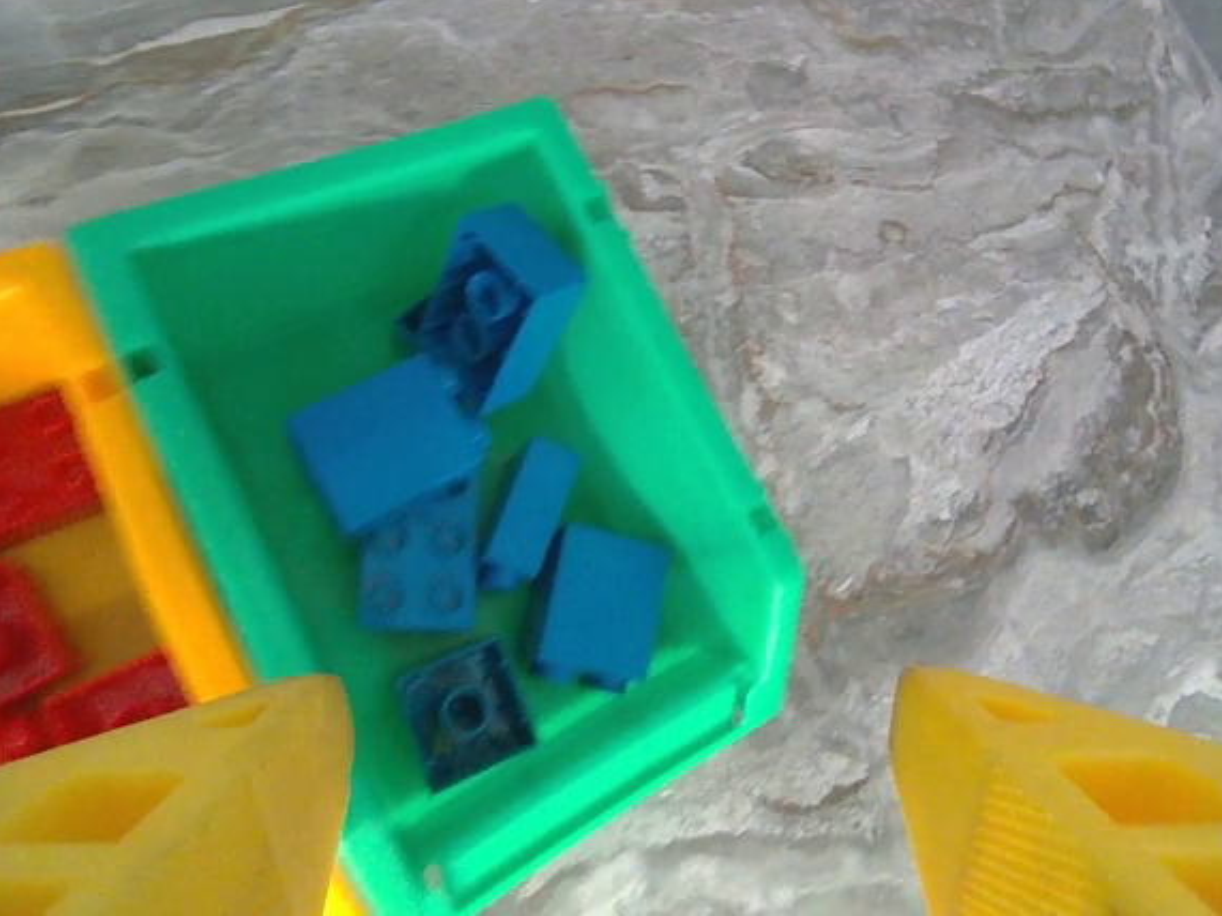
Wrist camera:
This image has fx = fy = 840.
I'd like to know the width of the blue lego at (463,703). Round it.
3cm
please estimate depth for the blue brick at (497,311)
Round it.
22cm
